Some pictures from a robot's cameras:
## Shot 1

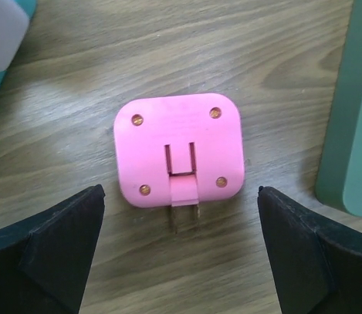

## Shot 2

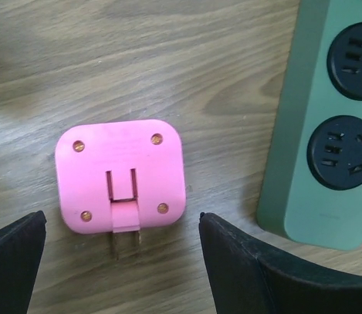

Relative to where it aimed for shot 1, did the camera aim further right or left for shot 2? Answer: Right
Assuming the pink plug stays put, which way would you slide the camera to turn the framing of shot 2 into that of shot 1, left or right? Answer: Left
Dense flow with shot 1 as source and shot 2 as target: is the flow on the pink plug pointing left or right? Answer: Left
